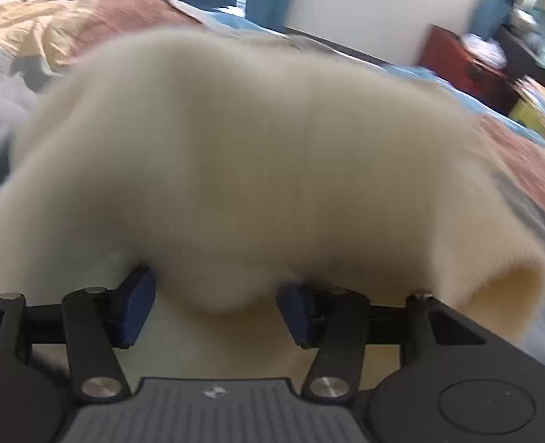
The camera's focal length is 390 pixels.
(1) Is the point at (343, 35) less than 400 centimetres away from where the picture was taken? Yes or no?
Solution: yes
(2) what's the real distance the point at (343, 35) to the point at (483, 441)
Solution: 2180 millimetres
